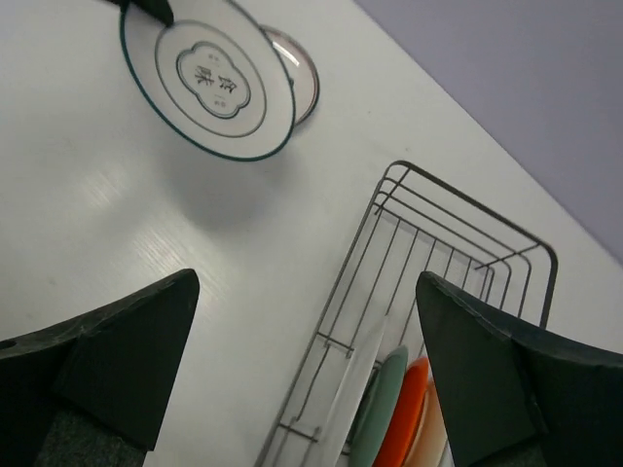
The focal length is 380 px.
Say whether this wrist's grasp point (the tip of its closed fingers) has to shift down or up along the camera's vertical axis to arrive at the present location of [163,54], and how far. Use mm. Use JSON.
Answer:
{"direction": "up", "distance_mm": 175}

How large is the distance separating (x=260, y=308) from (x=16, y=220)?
29.5cm

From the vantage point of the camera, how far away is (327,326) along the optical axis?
48.6 cm

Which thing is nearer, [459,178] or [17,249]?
[17,249]

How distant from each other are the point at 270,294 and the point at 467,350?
397mm

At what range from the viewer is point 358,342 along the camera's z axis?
1.605 feet

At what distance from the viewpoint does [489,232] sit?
0.59 metres

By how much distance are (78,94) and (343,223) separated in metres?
0.38

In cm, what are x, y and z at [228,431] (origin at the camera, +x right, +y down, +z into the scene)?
(-10.3, 22.4, 42.3)

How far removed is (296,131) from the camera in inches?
21.82

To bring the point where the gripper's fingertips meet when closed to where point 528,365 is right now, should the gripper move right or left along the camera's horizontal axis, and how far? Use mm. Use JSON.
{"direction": "right", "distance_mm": 44}

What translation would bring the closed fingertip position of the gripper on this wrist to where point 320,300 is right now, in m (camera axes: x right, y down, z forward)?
(0.007, 0.070, 0.345)

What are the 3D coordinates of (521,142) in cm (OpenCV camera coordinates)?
(33.5, -14.7, 63.1)

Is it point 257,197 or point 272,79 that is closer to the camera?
point 272,79

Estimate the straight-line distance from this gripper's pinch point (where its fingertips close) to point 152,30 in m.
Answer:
0.30

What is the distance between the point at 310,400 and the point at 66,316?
0.952ft

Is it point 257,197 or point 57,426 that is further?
point 257,197

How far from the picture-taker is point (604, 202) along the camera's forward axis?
607 millimetres

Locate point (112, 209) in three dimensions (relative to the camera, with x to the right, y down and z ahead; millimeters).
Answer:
(-251, -25, 458)

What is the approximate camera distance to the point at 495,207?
24.05 inches

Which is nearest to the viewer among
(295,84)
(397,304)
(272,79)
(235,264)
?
(272,79)

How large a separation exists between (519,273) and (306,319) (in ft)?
1.13

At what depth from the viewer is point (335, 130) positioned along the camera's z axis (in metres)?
0.57

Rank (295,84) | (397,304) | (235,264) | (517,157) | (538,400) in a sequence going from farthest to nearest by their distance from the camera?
(517,157), (295,84), (397,304), (235,264), (538,400)

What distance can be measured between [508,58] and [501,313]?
576 millimetres

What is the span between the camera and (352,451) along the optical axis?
0.37 m

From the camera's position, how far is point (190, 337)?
1.447ft
